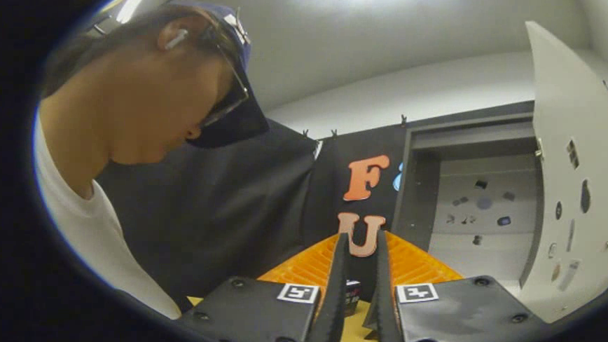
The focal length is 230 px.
Point x=440, y=185 vs point x=527, y=244, which is nearer the lens?

Point x=527, y=244 is nearer.

How far is point x=482, y=201 away from point x=426, y=148? (Unit: inches)

Roughly 15.6 inches.

camera to point x=433, y=237 distance pls
(Unit: inches)

It's roughly 35.2 inches from the lens.

Tell me if point x=469, y=253 is farther away than point x=438, y=201. Write 1 for yes and 0 for no.

0

camera to point x=426, y=148 distance pls
(Unit: inches)

Maybe 32.1 inches.

Now find how far point x=438, y=201 is from point x=440, y=185. (Unit: inches)

Roughly 3.7 inches in a straight line.

How far from the camera would you say point x=482, y=201 is? (Unit: inches)

30.9 inches, roughly.

